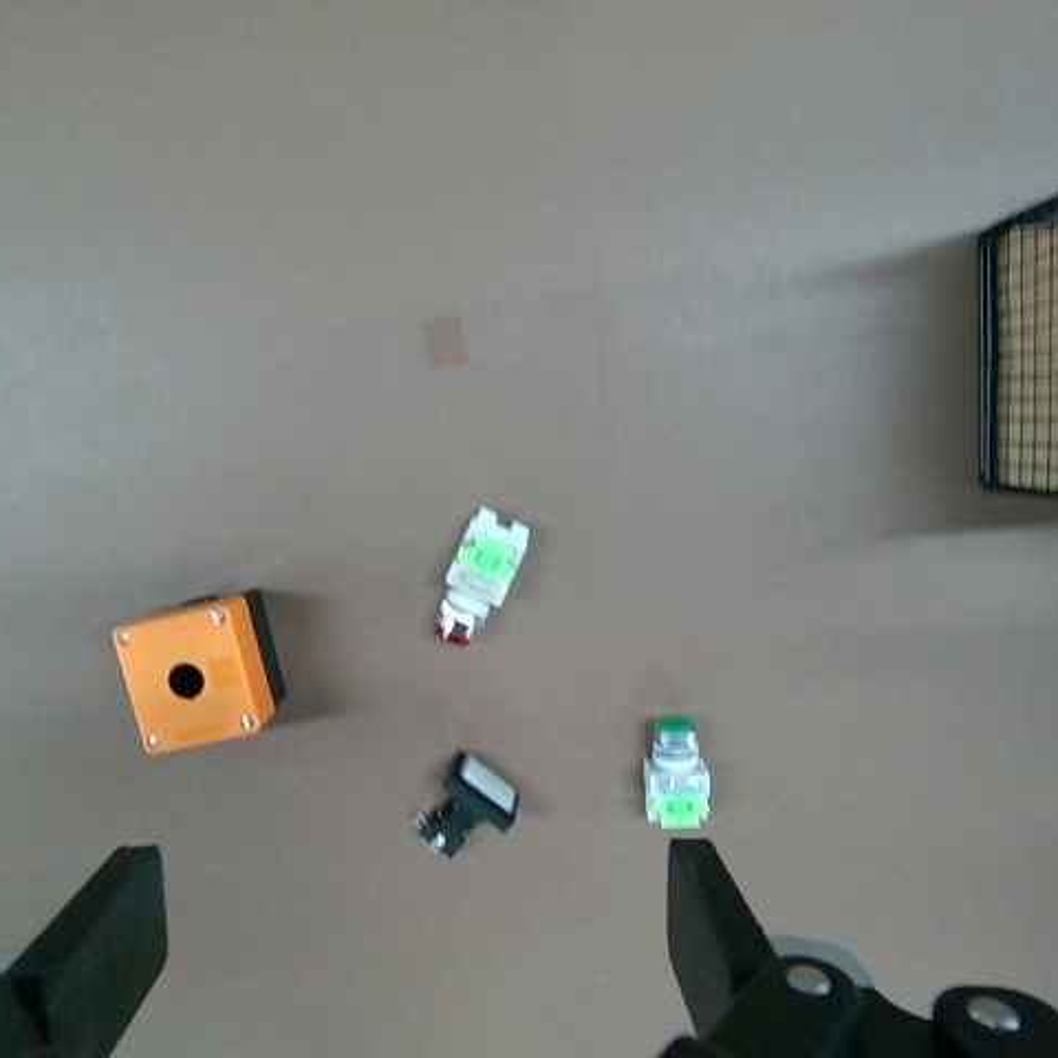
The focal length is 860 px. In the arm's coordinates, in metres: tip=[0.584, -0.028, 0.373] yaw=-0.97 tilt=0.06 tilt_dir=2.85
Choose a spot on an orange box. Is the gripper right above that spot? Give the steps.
Orange box: pixel (201, 673)
Where the gripper would land: (489, 565)
Gap right in the picture ~ -0.170 m
Gap up in the picture ~ -0.057 m
Picture right, in the arm's axes = (cos(yaw), sin(yaw)) = (cos(-0.97), sin(-0.97)) = (0.565, -0.825)
Picture up, in the arm's axes = (-sin(yaw), cos(yaw)) = (0.825, 0.565)
Move = gap right * picture right + gap up * picture up = -0.170 * (0.565, -0.825) + (-0.057) * (0.825, 0.565) = (-0.143, 0.108) m
Target = tip + move = (0.584, -0.028) + (-0.143, 0.108) = (0.441, 0.080) m
Length of the move = sqrt((-0.143)**2 + 0.108**2) = 0.179 m
Lined up (within 0.02 m)? 0.179 >= 0.02, so no
